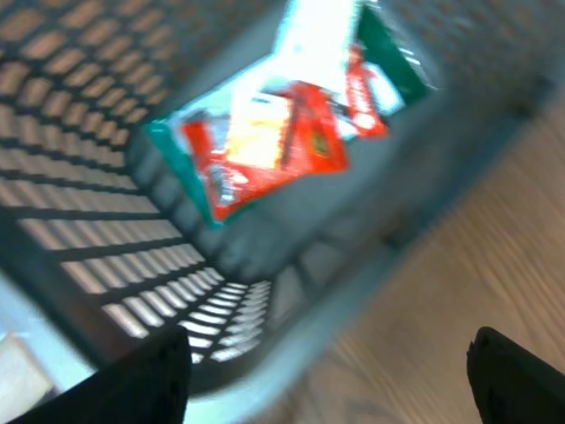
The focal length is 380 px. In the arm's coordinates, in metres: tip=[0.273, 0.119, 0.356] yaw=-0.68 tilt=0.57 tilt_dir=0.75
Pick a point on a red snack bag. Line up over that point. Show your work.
Red snack bag: pixel (370, 125)
Spot straight below the gripper: (299, 274)
Error right in the picture: about 0.078 m
Error up in the picture: about 0.172 m
Picture right, in the arm's axes = (cos(yaw), sin(yaw)) = (cos(-0.68), sin(-0.68)) = (0.778, -0.629)
Picture up, in the arm's axes = (-sin(yaw), cos(yaw)) = (0.629, 0.778)
Move = error right * picture right + error up * picture up = 0.078 * (0.778, -0.629) + 0.172 * (0.629, 0.778) = (0.169, 0.085) m
Goal = tip + move = (0.273, 0.119) + (0.169, 0.085) = (0.442, 0.204) m
Distance to move = sqrt(0.169^2 + 0.085^2) = 0.189 m
Lined up already (within 0.02 m)? 0.189 >= 0.02, so no
